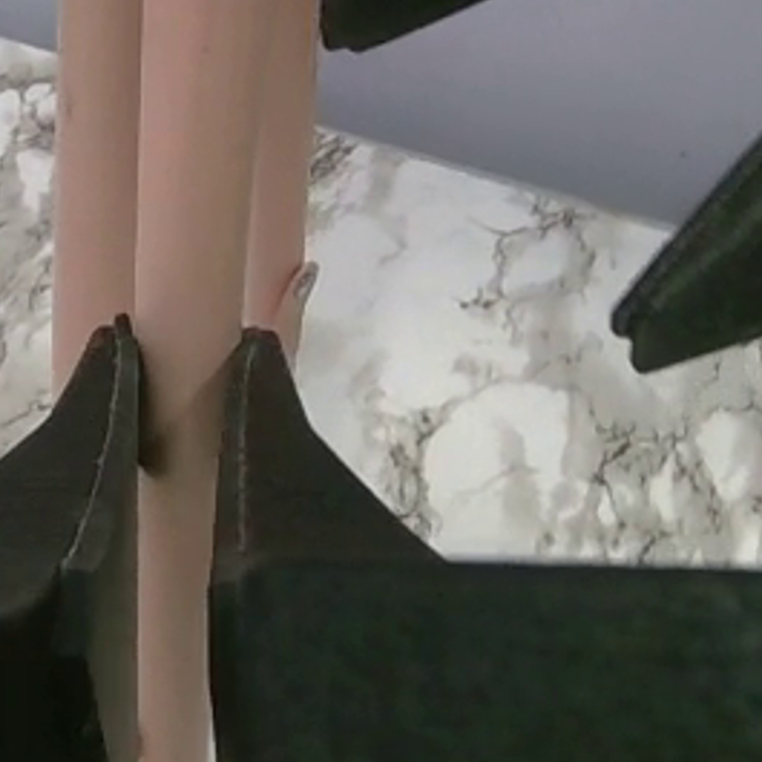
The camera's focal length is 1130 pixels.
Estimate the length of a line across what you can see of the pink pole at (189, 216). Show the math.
Physical span ~ 1.2 cm
Endpoints: (139, 212), (245, 221)
Span in pixels = sqrt((245 - 139)**2 + (221 - 212)**2) = 106 px
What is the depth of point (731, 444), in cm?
43.5
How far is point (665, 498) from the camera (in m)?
0.412
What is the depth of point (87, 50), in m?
0.145
